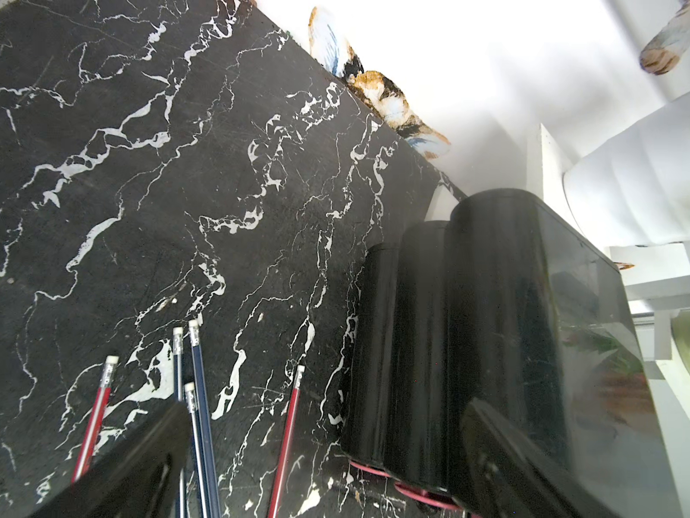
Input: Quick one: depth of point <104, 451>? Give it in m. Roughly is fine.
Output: Somewhere near 0.18 m.
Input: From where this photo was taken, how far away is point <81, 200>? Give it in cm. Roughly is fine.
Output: Point <81, 200> sits about 21 cm away.
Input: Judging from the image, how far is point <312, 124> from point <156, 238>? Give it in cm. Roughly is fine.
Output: The distance is about 23 cm.
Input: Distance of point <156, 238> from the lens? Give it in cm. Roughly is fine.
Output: Depth: 23 cm.
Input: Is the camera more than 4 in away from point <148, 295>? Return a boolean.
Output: true
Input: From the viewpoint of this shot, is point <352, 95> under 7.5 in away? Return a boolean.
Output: false
